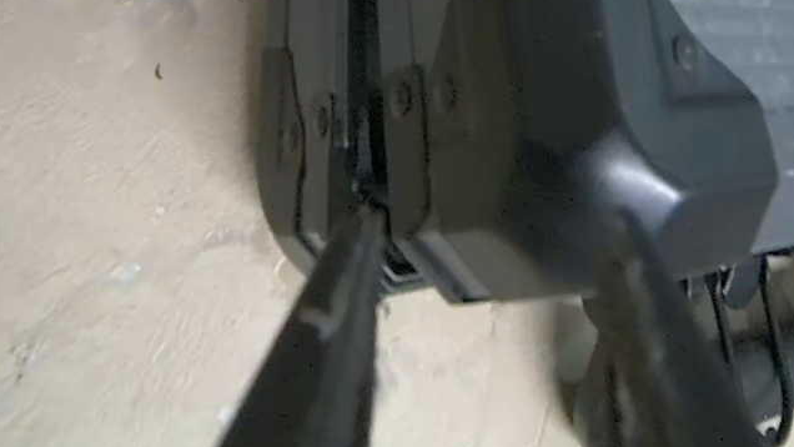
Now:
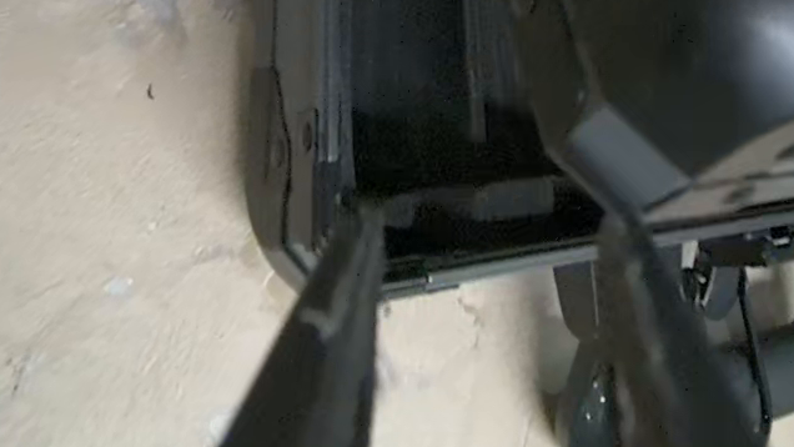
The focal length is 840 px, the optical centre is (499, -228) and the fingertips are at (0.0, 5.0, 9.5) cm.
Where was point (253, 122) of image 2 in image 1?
[265, 104]
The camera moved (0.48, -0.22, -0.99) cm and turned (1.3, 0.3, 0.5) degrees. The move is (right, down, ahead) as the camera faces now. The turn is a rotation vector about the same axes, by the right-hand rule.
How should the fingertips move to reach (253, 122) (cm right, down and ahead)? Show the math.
Same point in image 1: (265, 104)
Lens distortion: small
Corrected for the turn = (265, 104) rotated by (-1.3, -0.3, -0.5) degrees = (261, 129)
Shift in x = 261 − 253 = 8 px, too small to triangulate
Estimated depth ≈ 21.5 cm
Right of the camera ≈ -6.3 cm
Down from the camera ≈ 8.4 cm
From the fingertips = (right, down, depth) − fingertips = (-6.3, 8.4, 21.5) − (0.0, 5.0, 9.5) = (-6.3, 3.4, 12.0) cm
Between the fingers? no
